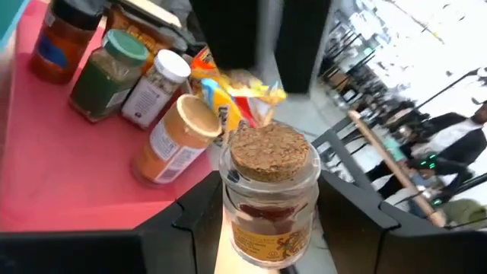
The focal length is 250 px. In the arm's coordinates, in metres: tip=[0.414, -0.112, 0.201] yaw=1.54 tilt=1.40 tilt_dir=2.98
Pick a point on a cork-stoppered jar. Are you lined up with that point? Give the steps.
Cork-stoppered jar: pixel (271, 193)
Going straight down, the gripper lands at: (268, 179)
Error right in the image: about -0.010 m
Error up in the image: about -0.022 m
Image right, in the arm's axes = (cos(yaw), sin(yaw)) = (cos(1.54), sin(1.54)) = (0.031, 1.000)
Image up, in the arm's axes = (-sin(yaw), cos(yaw)) = (-1.000, 0.031)
Move = error right * image right + error up * image up = -0.010 * (0.031, 1.000) + (-0.022) * (-1.000, 0.031) = (0.022, -0.011) m
Goal = tip + move = (0.414, -0.112) + (0.022, -0.011) = (0.436, -0.123) m
Distance to move = sqrt(0.022^2 + (-0.011)^2) = 0.025 m
Lined up (within 0.02 m)? 0.025 >= 0.02, so no
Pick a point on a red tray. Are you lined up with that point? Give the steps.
Red tray: pixel (68, 183)
Going straight down, the gripper lands at: (268, 179)
Error right in the image: about -0.086 m
Error up in the image: about 0.095 m
Image right, in the arm's axes = (cos(yaw), sin(yaw)) = (cos(1.54), sin(1.54)) = (0.031, 1.000)
Image up, in the arm's axes = (-sin(yaw), cos(yaw)) = (-1.000, 0.031)
Move = error right * image right + error up * image up = -0.086 * (0.031, 1.000) + 0.095 * (-1.000, 0.031) = (-0.098, -0.083) m
Goal = tip + move = (0.414, -0.112) + (-0.098, -0.083) = (0.316, -0.195) m
Distance to move = sqrt((-0.098)^2 + (-0.083)^2) = 0.128 m
Lined up (within 0.02 m)? 0.128 >= 0.02, so no
